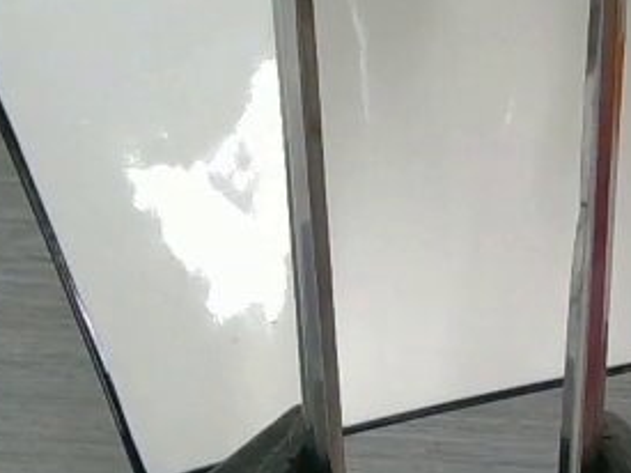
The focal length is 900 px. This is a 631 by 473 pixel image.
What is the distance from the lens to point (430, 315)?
227 millimetres

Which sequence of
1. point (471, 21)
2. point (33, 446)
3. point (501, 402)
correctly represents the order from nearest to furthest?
1. point (471, 21)
2. point (501, 402)
3. point (33, 446)

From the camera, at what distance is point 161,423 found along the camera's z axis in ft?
0.78

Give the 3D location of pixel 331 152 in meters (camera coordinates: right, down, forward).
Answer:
(0.004, -0.020, 0.221)

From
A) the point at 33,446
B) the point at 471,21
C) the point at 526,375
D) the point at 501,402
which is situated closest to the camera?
the point at 471,21

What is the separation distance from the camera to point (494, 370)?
22.9 cm

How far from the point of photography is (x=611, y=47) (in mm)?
204

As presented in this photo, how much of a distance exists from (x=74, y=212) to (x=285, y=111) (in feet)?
0.18

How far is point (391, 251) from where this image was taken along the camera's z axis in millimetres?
225

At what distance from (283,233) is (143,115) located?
0.04m

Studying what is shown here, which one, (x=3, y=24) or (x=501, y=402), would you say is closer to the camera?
(x=3, y=24)

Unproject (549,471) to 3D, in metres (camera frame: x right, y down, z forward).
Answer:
(0.069, 0.070, 0.256)

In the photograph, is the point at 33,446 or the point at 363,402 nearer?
the point at 363,402

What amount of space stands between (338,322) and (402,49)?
0.07 m

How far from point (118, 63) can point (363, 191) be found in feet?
0.20

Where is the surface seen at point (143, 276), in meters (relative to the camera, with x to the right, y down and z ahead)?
(-0.041, 0.010, 0.232)

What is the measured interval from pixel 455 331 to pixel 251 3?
0.09 meters

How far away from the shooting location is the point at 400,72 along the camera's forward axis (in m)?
0.21

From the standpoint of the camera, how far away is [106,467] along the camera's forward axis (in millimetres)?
271

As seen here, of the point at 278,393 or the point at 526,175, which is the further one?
the point at 278,393

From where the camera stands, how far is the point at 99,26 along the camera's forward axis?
21.7cm

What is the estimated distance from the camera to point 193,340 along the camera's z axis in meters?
0.23
